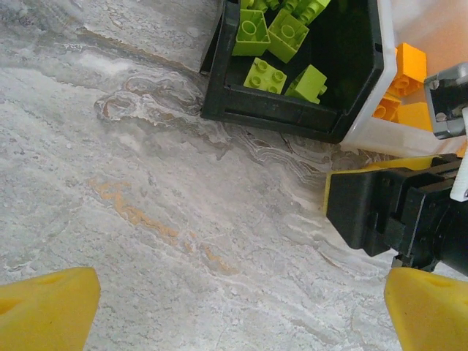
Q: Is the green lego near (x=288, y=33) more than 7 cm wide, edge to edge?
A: No.
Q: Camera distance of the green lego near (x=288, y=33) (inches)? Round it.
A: 10 in.
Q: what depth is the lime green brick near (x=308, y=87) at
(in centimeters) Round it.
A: 24 cm.
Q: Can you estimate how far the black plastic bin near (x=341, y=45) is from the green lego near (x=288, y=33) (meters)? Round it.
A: 0.05 m.
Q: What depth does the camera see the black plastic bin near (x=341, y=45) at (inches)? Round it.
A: 9 in.
